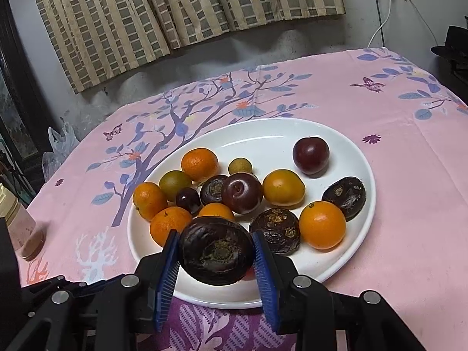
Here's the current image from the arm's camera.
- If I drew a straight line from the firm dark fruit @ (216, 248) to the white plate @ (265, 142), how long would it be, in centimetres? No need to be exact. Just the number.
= 24
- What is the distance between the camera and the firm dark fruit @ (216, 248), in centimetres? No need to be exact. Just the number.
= 10
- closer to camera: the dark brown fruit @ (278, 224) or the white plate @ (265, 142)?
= dark brown fruit
